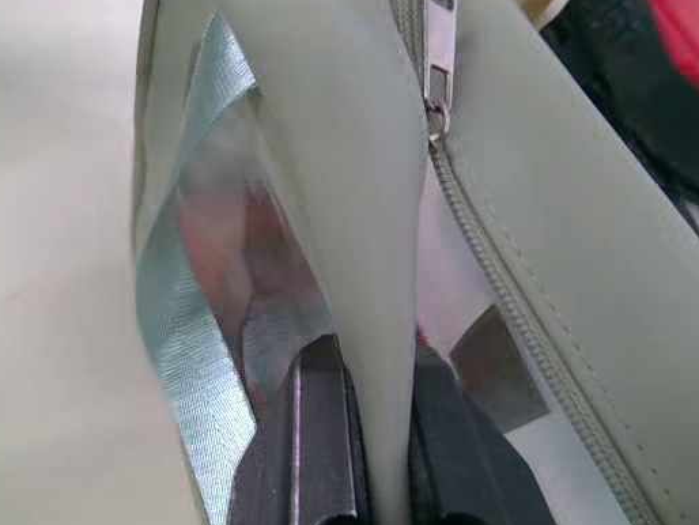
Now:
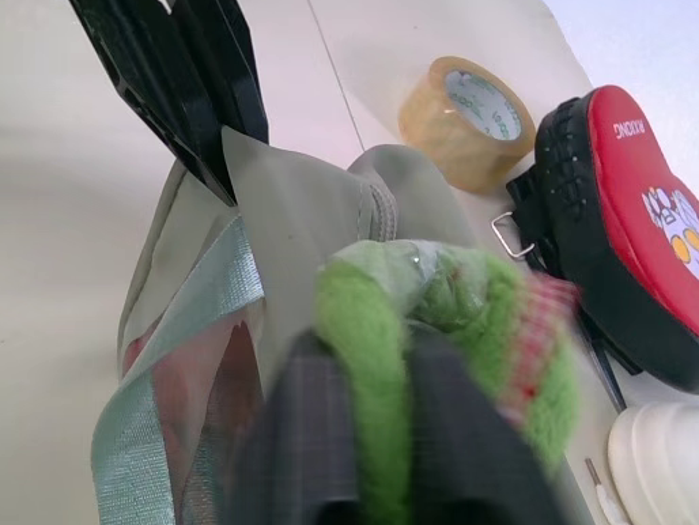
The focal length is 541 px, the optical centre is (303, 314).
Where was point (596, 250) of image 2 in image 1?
[656, 76]
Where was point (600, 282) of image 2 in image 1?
[666, 111]
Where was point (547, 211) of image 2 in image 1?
[591, 48]
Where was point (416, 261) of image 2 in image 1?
moved
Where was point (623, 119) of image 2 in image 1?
out of view
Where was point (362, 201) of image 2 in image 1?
out of view
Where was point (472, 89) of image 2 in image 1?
out of view
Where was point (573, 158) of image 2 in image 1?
out of view
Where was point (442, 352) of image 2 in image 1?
on the gripper
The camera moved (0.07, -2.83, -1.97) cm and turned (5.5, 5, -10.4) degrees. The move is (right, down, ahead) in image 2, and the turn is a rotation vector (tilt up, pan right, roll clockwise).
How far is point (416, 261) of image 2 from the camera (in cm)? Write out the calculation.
Match in image 1: it moved, so can't triangulate
Depth by eye ≈ 9.2 cm
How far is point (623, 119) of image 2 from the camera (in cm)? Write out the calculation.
Match in image 1: out of view, so can't triangulate
Depth by eye ≈ 41.7 cm
